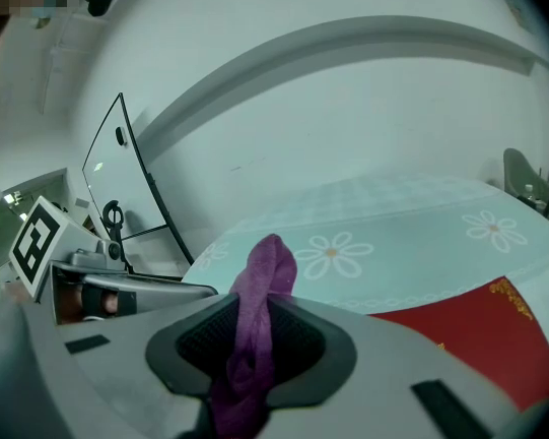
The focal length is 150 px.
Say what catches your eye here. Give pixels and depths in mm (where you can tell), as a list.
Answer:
- cloth (266, 266): 107 mm
- red cover (470, 342)

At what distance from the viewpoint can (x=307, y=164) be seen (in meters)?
0.76

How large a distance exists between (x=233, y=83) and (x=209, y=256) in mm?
866

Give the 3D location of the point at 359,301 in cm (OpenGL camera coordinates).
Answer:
(12.0, -11.2, -18.7)

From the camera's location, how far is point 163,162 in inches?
35.99

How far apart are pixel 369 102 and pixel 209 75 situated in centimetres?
77.5

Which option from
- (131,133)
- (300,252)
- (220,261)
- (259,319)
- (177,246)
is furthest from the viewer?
(177,246)

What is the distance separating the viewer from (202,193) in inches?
37.86

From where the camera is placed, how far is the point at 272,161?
788mm

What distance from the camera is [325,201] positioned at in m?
0.56

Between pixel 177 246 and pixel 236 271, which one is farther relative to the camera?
pixel 177 246

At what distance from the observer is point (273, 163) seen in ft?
2.59

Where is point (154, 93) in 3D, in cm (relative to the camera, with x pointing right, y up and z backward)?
(-68.1, 74.3, -57.6)

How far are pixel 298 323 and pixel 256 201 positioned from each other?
86.0cm

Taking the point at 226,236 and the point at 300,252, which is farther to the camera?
the point at 226,236

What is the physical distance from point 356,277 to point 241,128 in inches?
32.96

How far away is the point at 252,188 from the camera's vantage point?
34.49 inches

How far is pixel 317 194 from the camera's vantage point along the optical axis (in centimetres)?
67.1
